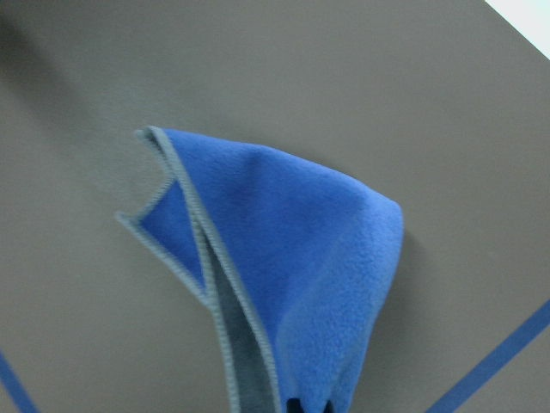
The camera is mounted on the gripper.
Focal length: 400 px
Give me the depth of pixel (161, 288). In centimetres, please. Leave out the unit. -> 25.2
Camera-to-pixel (62, 279) range? In centimetres, please. Leave out the unit. -> 25.7
How far back from the lens is pixel (296, 99)? In centimetres, please. Leave out the unit. -> 26.8
What depth would a depth sensor at the camera report for pixel (200, 77)? In centimetres, please. Leave out the unit. -> 27.5
